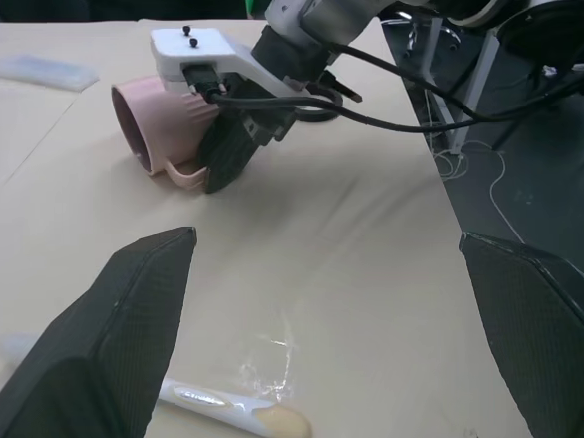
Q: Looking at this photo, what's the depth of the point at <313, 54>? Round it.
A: 29 centimeters.
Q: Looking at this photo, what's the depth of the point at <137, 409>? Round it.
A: 7 centimeters.
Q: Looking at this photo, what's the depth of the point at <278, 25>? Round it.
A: 28 centimeters.
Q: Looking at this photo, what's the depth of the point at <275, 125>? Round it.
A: 31 centimeters.
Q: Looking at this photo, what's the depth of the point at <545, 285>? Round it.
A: 7 centimeters.
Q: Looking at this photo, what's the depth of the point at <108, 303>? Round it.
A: 6 centimeters.
